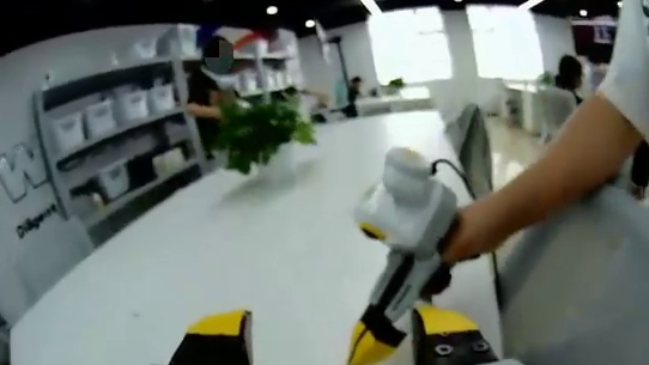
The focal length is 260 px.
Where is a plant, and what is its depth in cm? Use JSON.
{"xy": [252, 129], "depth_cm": 73.9}
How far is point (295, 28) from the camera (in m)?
4.484
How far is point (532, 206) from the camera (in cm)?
18.4
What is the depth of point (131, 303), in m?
0.387
